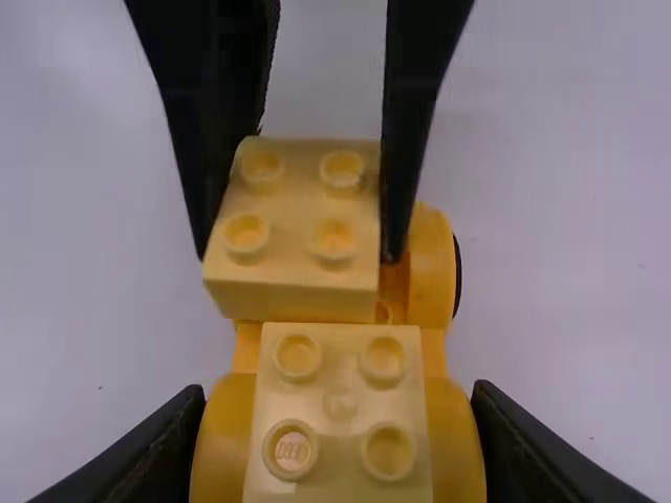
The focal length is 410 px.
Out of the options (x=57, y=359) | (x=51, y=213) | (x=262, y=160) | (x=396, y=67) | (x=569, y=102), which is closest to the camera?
(x=396, y=67)

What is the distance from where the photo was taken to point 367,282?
76mm

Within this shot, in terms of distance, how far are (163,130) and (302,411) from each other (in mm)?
132

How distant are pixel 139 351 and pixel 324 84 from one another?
127 mm

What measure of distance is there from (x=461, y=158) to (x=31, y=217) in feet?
0.509

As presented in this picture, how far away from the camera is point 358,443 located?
73 mm

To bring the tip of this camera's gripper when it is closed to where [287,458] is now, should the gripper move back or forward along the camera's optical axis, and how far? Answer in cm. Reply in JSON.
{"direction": "back", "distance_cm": 2.3}

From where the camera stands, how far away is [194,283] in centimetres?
12.9

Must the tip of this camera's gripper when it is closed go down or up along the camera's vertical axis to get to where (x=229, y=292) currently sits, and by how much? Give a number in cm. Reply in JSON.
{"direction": "up", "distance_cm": 2.8}

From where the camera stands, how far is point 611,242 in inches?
5.41

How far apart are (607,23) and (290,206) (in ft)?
0.693

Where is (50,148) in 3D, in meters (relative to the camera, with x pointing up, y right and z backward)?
(0.042, -0.110, -0.156)

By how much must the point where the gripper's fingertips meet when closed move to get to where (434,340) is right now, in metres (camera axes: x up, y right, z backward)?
(0.014, 0.023, -0.006)

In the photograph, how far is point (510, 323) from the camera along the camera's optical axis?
0.123 meters

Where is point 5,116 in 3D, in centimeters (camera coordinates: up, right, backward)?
(5.6, -13.4, -16.4)

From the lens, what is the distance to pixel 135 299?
126 mm

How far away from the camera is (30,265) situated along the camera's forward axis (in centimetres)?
13.1

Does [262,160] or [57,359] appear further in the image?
[57,359]

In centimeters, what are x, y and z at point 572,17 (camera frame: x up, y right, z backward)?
(11.9, 11.7, -20.2)

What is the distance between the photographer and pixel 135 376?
0.376ft

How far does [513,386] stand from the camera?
4.49 inches

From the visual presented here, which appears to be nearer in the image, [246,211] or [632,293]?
[246,211]

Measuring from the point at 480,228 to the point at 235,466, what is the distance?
0.105 m

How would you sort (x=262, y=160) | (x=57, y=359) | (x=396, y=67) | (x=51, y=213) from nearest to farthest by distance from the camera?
(x=396, y=67), (x=262, y=160), (x=57, y=359), (x=51, y=213)

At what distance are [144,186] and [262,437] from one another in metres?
0.110

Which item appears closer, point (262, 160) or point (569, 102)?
point (262, 160)

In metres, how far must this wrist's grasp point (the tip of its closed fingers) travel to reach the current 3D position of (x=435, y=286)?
0.036
